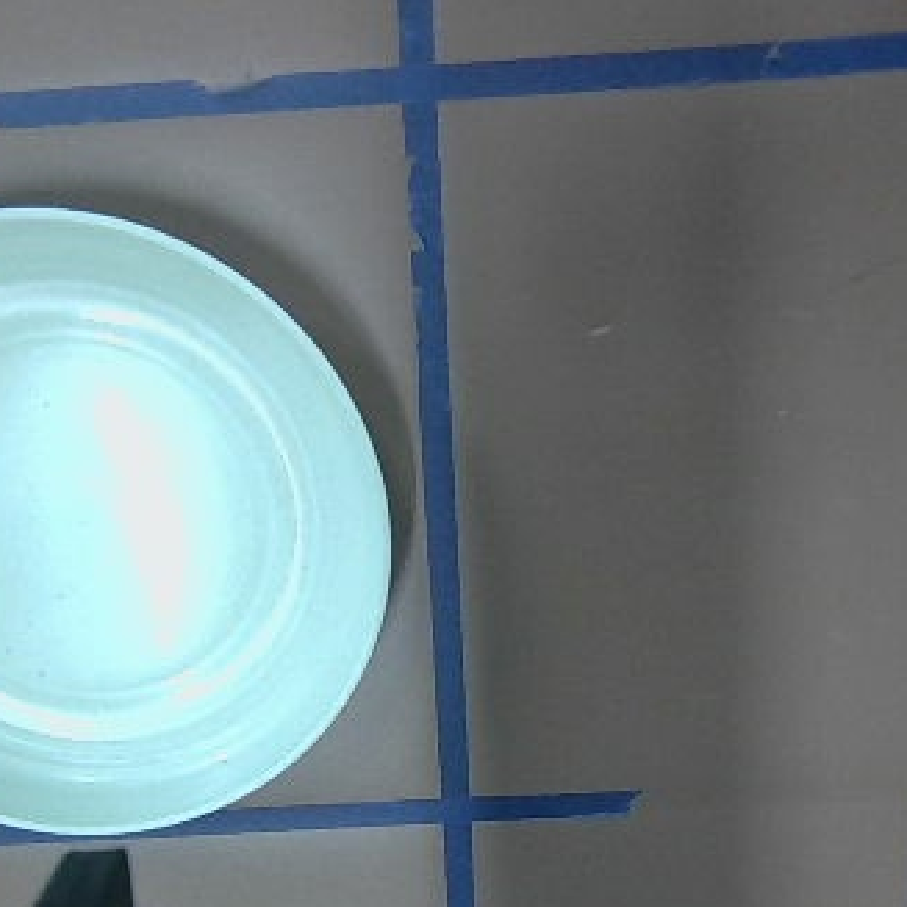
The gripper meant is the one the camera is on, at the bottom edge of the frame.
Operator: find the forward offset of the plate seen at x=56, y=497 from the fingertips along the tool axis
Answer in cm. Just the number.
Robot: 24.8
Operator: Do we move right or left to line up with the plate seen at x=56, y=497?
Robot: left
